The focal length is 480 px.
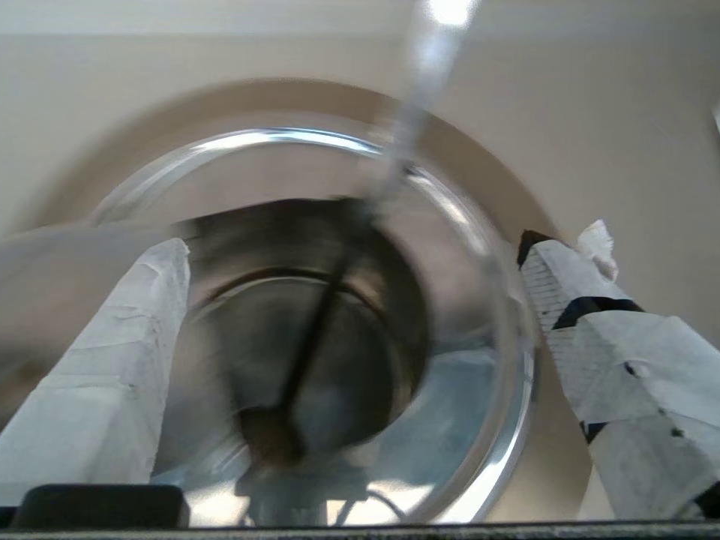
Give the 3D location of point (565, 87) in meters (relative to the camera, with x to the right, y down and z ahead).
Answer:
(0.135, -0.120, 0.331)

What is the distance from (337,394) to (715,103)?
31.7 centimetres

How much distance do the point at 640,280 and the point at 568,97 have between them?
12.9cm

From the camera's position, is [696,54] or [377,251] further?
[696,54]

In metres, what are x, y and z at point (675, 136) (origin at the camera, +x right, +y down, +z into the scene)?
(0.200, -0.085, 0.325)

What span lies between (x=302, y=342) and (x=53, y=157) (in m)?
0.183

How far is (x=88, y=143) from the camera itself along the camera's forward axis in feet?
0.894

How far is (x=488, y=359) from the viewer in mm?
253

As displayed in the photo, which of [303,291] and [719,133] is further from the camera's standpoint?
[719,133]

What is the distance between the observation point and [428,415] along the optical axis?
9.54 inches

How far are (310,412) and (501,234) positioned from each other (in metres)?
0.143

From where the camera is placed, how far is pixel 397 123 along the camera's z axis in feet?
0.985

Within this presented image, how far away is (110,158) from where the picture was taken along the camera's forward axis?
26.7 cm

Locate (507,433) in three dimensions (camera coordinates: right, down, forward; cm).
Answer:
(7.1, 7.9, 24.1)

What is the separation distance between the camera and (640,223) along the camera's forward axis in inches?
11.72

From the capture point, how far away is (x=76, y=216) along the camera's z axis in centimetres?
25.0

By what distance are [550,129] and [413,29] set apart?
11.0 centimetres

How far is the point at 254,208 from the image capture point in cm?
26.5

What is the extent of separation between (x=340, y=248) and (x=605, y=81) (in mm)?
219

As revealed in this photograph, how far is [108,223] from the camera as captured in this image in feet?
0.818

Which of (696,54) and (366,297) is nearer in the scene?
(366,297)
